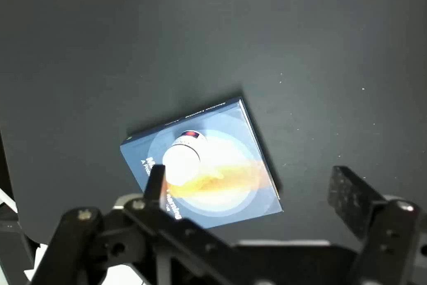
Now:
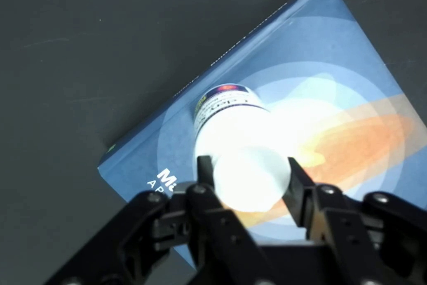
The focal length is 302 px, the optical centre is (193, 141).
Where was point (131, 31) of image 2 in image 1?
[155, 86]
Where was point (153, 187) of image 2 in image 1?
[143, 163]
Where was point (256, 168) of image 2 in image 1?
[175, 173]
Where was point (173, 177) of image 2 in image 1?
[153, 162]
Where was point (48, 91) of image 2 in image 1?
[107, 99]
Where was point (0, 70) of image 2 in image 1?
[87, 82]
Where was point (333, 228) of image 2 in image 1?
on the gripper
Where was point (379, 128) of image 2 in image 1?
[250, 172]
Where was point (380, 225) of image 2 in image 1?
on the gripper
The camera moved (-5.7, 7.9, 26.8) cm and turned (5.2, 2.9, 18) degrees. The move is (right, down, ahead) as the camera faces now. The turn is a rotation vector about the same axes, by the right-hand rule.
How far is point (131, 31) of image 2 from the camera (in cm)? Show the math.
In image 1: (155, 86)
Lens distortion: small
Corrected for the turn = (155, 86) rotated by (-5.2, -2.9, -18) degrees = (129, 130)
Parallax in y = 130 - 31 = 99 px
Pixels from centre = 130 - 141 = -11 px
Depth = (focal length * move down - pixels from centre * move ahead) / parallax = (302 * 7.9 - (-11) * 26.8) / 99 = (2385.8 - (-294.8)) / 99 = 2680.6 / 99 = 27.1 cm
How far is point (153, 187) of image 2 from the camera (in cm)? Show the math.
In image 1: (143, 163)
Lens distortion: small
Corrected for the turn = (143, 163) rotated by (-5.2, -2.9, -18) degrees = (140, 208)
Parallax in y = 208 - 187 = 21 px
Pixels from centre = 208 - 141 = 67 px
Depth = (focal length * move down - pixels from centre * move ahead) / parallax = (302 * 7.9 - 67 * 26.8) / 21 = (2385.8 - 1795.6) / 21 = 590.2 / 21 = 28.1 cm
